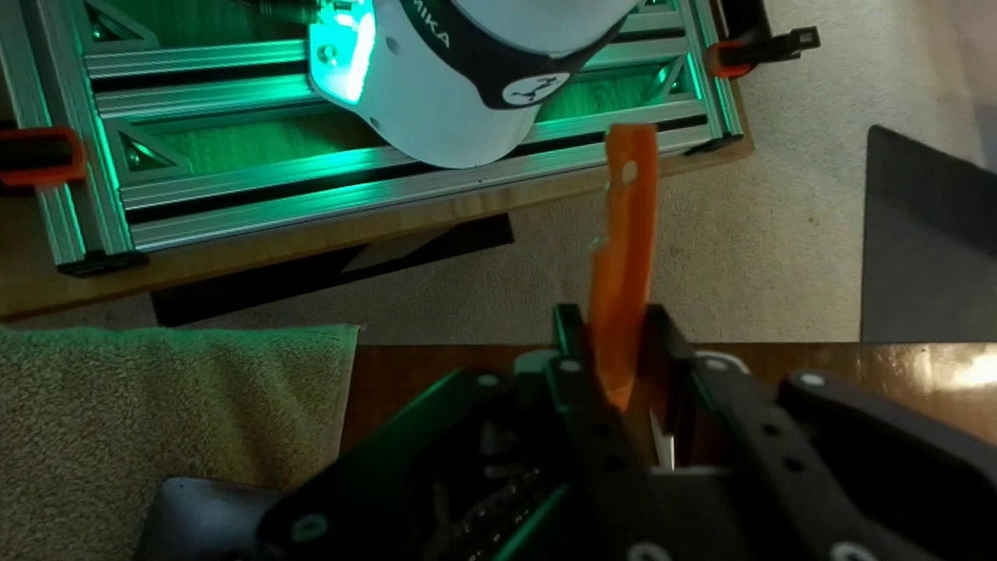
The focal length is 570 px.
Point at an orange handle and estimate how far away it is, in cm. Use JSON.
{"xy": [621, 259], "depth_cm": 15.5}
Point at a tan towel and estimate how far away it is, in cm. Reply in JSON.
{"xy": [143, 406], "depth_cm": 30.5}
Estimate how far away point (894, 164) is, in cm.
176.2
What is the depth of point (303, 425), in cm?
33.4
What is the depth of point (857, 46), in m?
1.744
